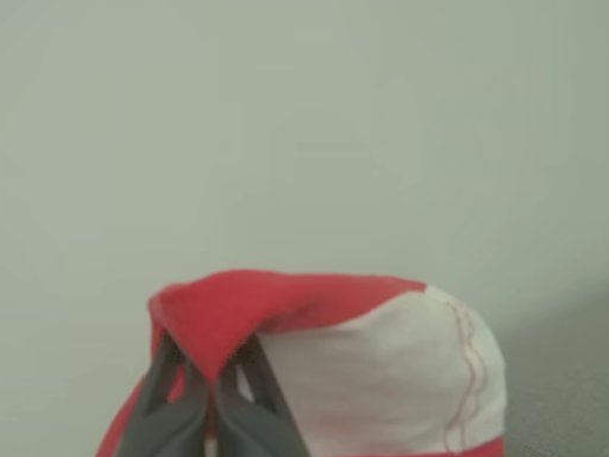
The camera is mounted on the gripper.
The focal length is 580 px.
<question>how far apart pixel (114, 75) and pixel (507, 282)
(Unit: cm)</question>
<answer>55.8</answer>
<question>Tell me how far it is between pixel (428, 137) and pixel (227, 77). (Unit: cm)</question>
<answer>23.6</answer>
<question>Let me know the depth of pixel (507, 282). (Unit: cm)</question>
<answer>75.3</answer>
<question>Estimate the distance from the camera to pixel (114, 75). (Unit: cm)</question>
<answer>37.0</answer>
